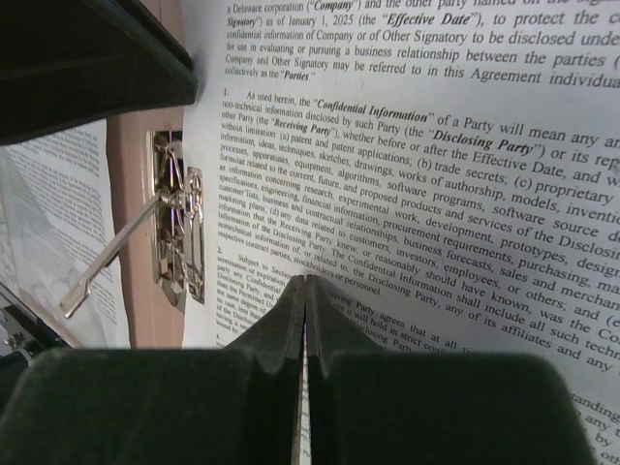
What depth would a depth sensor at the camera report for the silver fastener seen at <179, 233>? [m] Round it. Tell me briefly.
The camera is 0.19 meters from the silver fastener seen at <179, 233>.
How far does the camera sit from the point at <464, 166>? [m] Round it. Tell me briefly.
The depth is 0.11 meters.
Need the closer of the point at <321, 183> and the point at <173, 172> to the camera. Tell me briefly.
I'd say the point at <321, 183>.
Depth estimate for the point at <411, 331>, please. [m] Round it. Tell me briefly.
Close to 0.13 meters.
How far away does the point at <418, 184> sit from the point where this was shot? [m] Round it. Tell me briefly.
About 0.12 meters.
Can you tell me which is farther away, the point at <326, 219> or the point at <459, 110>? Tell me briefly.
The point at <326, 219> is the farther one.
Give an estimate of the distance between the silver fastener seen at <179, 233> and the point at <173, 172>. [m] Round it. Tell me briefly.
Looks like 0.03 meters.
